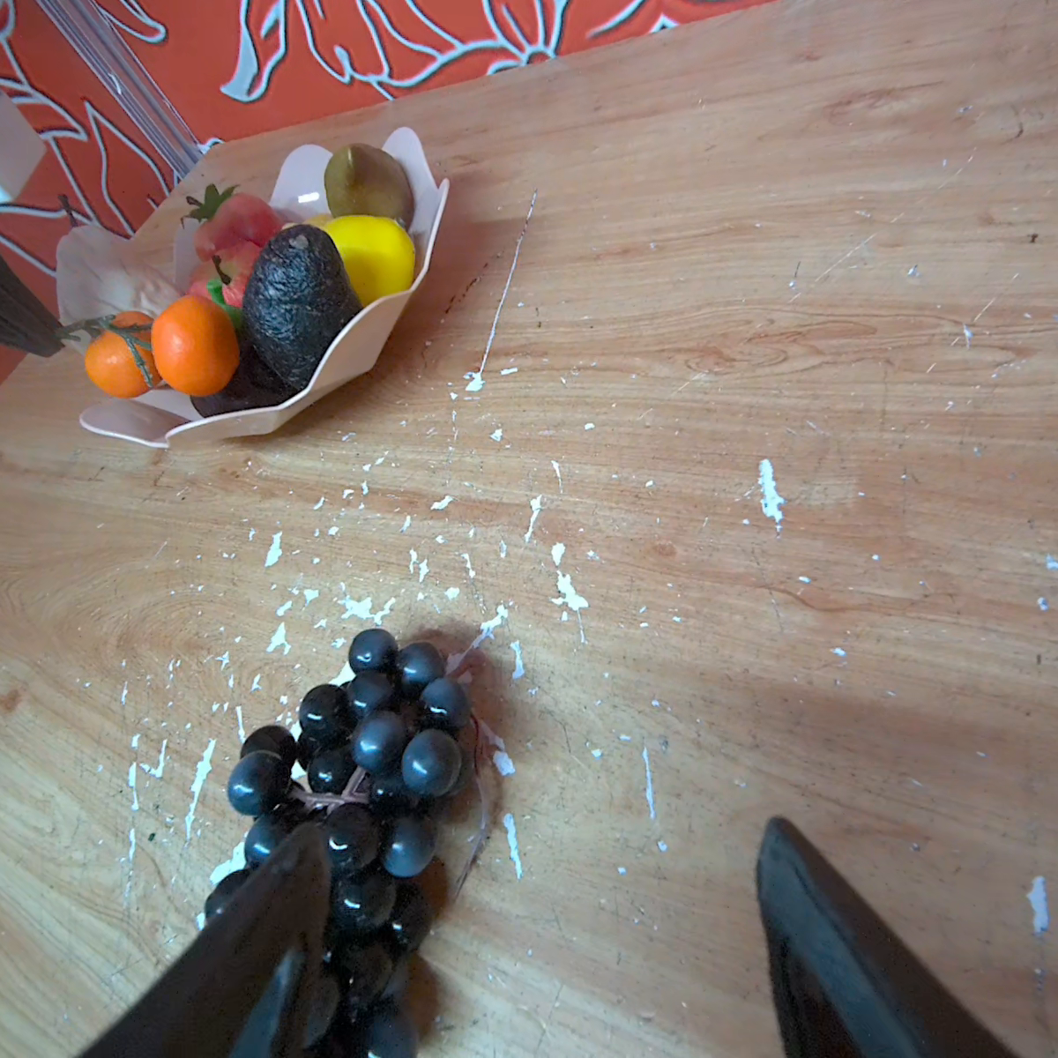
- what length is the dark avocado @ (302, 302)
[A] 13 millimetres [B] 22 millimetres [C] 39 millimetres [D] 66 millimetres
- D
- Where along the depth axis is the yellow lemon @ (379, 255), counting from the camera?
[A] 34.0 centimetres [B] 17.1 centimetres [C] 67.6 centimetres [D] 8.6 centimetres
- A
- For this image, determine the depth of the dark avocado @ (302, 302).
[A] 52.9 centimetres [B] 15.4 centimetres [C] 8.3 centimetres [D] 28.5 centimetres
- D
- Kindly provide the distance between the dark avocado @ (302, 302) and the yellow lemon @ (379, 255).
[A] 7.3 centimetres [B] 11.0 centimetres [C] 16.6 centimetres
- A
